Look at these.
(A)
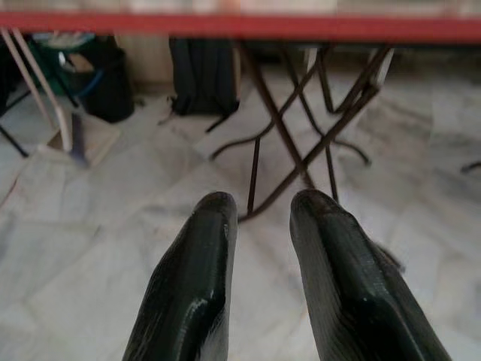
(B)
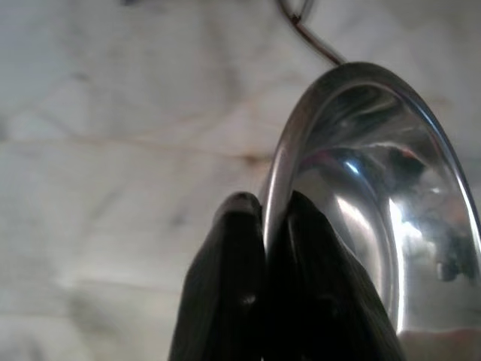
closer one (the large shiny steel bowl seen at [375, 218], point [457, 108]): The large shiny steel bowl seen at [375, 218].
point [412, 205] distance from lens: 18.9cm.
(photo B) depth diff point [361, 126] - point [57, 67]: -66.0cm.
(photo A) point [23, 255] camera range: 97.0cm.
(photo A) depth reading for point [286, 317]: 83.3cm.
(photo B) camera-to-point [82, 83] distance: 81.6cm.
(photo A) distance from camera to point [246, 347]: 78.4cm.
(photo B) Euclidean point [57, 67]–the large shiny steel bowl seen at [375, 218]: 92.8cm.
